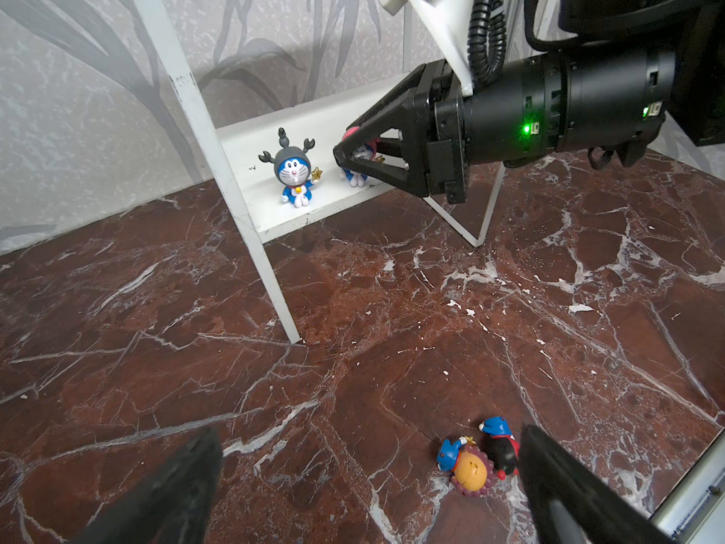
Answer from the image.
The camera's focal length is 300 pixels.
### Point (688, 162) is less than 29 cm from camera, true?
No

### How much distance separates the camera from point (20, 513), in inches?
Approximately 11.3 in

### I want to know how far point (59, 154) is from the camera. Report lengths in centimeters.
Approximately 49.9 cm

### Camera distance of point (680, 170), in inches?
Approximately 20.4 in

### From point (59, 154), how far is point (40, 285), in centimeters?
Approximately 19.9 cm

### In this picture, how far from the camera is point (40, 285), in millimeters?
Approximately 461 mm

